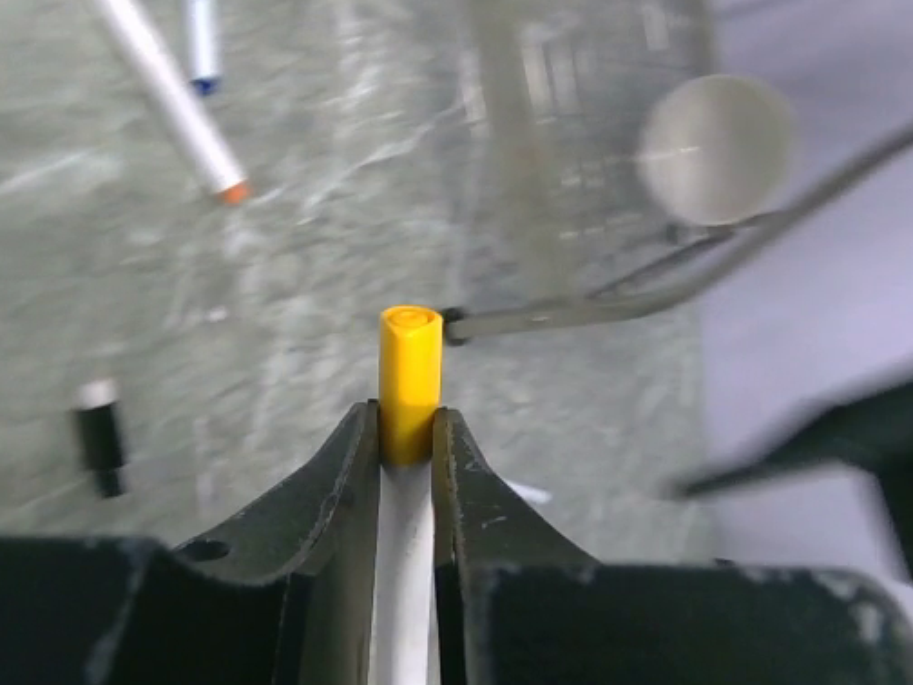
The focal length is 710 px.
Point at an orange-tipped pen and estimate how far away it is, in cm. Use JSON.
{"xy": [154, 62], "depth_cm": 27.2}
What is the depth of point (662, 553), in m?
0.62
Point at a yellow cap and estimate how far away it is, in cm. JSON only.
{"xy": [408, 361], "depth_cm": 13.4}
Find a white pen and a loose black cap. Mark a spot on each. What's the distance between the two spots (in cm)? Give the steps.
White pen: at (401, 626), depth ~ 16.6 cm
Loose black cap: at (100, 444), depth ~ 24.9 cm
Offset across the image ~ 11.5 cm
Depth offset = 24.9 - 16.6 = 8.3 cm
Distance = sqrt(offset across the image**2 + depth offset**2) = sqrt(11.5**2 + 8.3**2) = 14.2 cm
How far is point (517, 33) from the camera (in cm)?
47.7
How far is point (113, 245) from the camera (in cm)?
25.7
